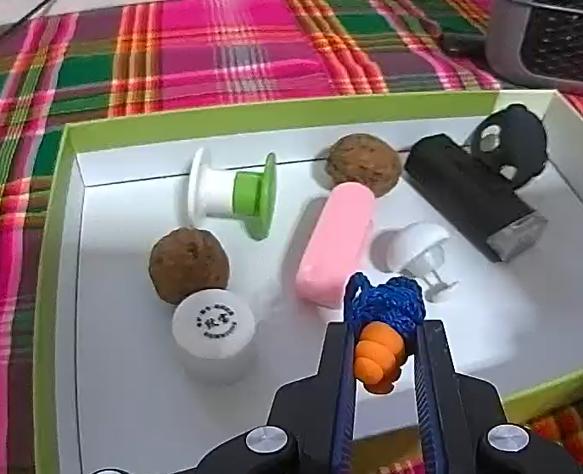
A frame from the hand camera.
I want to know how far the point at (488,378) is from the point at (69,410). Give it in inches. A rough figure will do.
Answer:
Roughly 5 inches.
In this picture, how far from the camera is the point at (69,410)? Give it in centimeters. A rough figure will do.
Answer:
Roughly 15 centimeters.
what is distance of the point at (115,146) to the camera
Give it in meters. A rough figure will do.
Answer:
Roughly 0.21 meters.
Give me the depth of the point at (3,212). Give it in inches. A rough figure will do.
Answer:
Roughly 8 inches.
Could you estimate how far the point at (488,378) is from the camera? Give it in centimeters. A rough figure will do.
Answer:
Roughly 17 centimeters.
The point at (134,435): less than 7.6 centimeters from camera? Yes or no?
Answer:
No.
